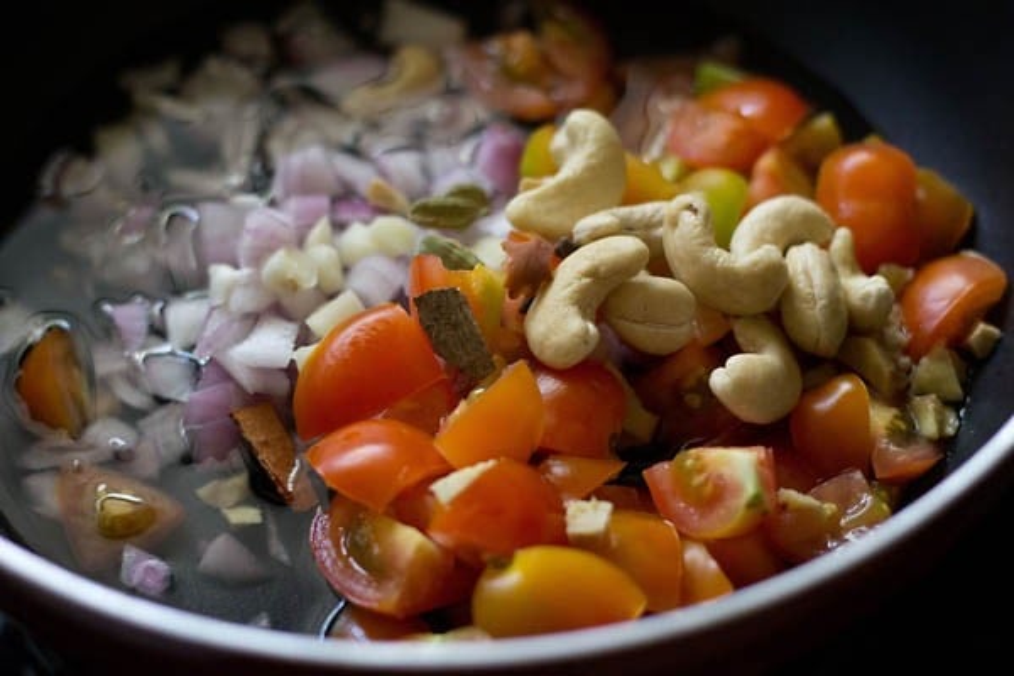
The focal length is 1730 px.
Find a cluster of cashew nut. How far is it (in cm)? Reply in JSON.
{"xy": [700, 272], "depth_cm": 33.6}
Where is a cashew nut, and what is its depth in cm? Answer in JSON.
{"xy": [580, 299], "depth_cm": 33.0}
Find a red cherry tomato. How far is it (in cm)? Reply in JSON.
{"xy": [384, 561], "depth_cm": 31.4}
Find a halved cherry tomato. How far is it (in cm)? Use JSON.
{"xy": [553, 592], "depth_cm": 29.8}
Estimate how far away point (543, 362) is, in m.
0.333
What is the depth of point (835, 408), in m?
0.336
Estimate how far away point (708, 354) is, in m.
0.345
